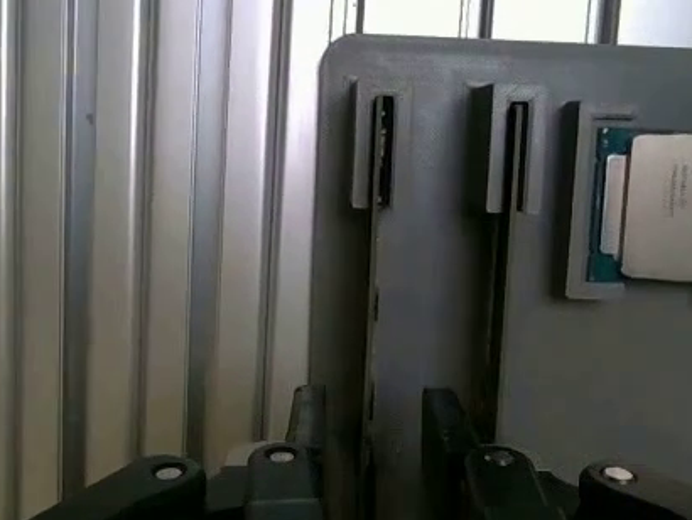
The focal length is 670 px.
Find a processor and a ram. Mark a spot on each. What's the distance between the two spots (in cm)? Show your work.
Processor: at (677, 205), depth ≈ 18.9 cm
Ram: at (370, 313), depth ≈ 18.0 cm
Difference in the image plane ≈ 9.3 cm
Depth difference = 18.9 − 18.0 = 0.9 cm
Distance = √(difference in the image plane² + depth difference²) = √(9.3² + 0.9²) = 9.3 cm
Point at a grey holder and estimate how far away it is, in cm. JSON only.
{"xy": [625, 395], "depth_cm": 20.8}
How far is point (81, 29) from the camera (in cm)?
20.2
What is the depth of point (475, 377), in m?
0.206
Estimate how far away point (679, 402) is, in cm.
20.9
